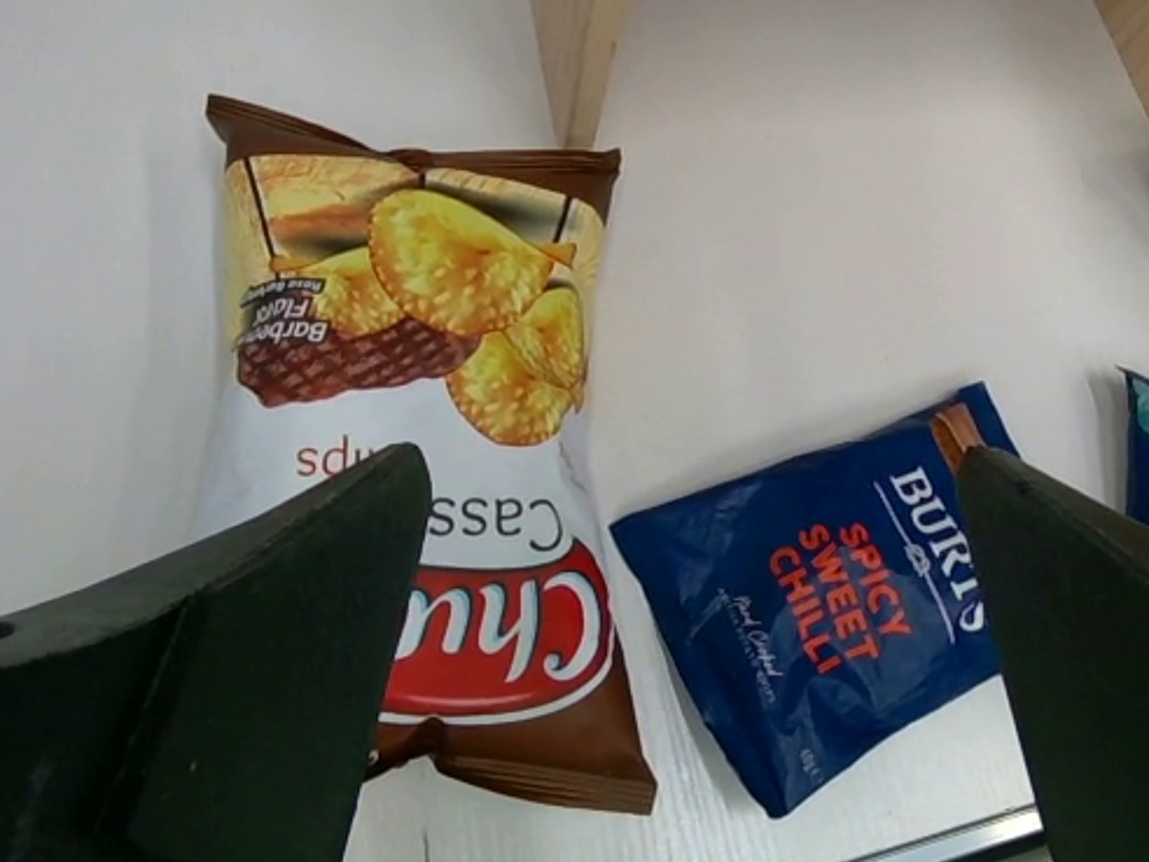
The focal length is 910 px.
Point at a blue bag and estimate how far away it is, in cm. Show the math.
Location: (809, 582)
Endpoints: (798, 459), (920, 716)
Apparent span = sqrt((920 - 798)^2 + (716 - 459)^2) = 284 px
True span: about 12.0 cm
Distance = focal length * true span / apparent span = 910 * 12.0 / 284 = 38.5 cm
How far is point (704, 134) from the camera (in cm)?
49.5
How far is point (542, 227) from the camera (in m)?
0.377
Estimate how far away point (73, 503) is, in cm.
35.2
